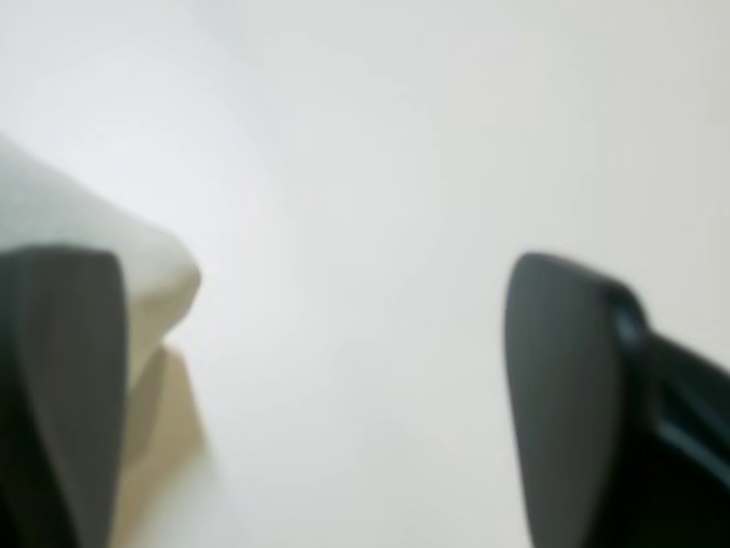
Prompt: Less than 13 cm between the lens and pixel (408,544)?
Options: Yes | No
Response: No

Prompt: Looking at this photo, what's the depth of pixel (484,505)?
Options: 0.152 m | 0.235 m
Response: 0.235 m

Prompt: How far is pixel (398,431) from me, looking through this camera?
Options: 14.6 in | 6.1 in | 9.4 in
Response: 9.4 in

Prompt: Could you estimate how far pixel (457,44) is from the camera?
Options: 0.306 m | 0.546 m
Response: 0.306 m

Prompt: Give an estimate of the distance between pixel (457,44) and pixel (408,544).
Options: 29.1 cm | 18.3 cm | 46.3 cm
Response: 18.3 cm

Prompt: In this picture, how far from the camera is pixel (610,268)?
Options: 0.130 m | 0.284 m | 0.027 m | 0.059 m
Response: 0.284 m

